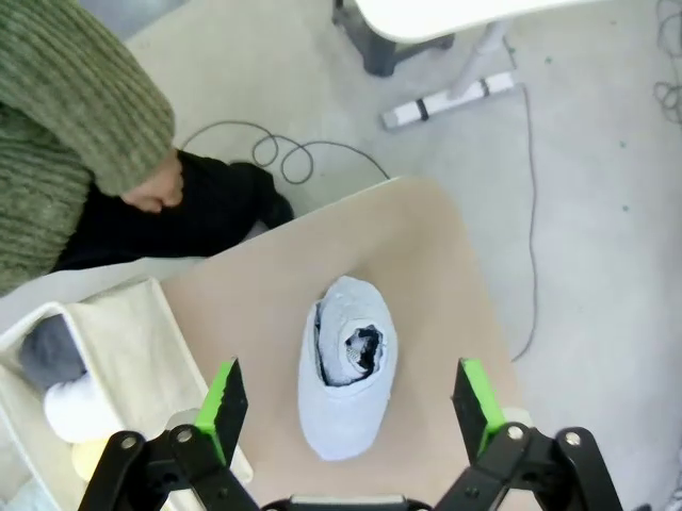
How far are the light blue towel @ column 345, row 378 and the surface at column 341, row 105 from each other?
47.3 inches
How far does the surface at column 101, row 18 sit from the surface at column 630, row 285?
100.9 inches
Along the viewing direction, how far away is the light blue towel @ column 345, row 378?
8.0 inches
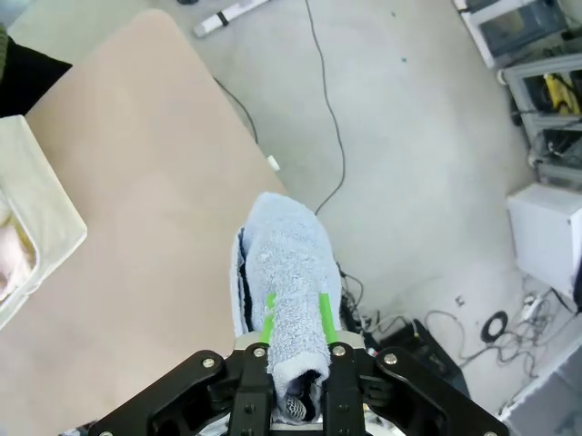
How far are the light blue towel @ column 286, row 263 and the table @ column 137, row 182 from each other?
17.1 inches
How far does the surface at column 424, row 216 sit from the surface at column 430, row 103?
22.1 inches
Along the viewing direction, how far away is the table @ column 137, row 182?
19.6 inches
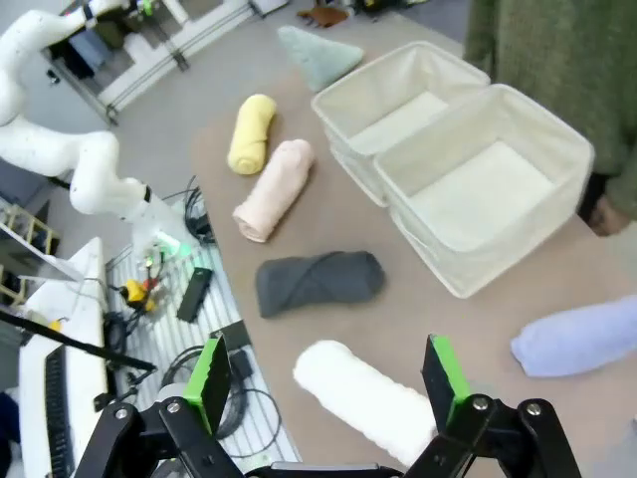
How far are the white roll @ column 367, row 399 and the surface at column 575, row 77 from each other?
22.7 inches
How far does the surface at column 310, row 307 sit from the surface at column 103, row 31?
153.2 inches
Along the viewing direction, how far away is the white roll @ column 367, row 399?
17.4 inches
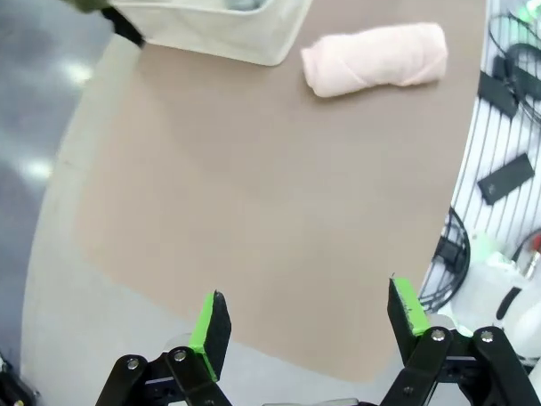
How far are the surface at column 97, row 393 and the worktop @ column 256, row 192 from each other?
71.0 inches
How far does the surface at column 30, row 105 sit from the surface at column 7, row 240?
36.7 inches
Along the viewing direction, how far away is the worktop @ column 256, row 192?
18.9 inches
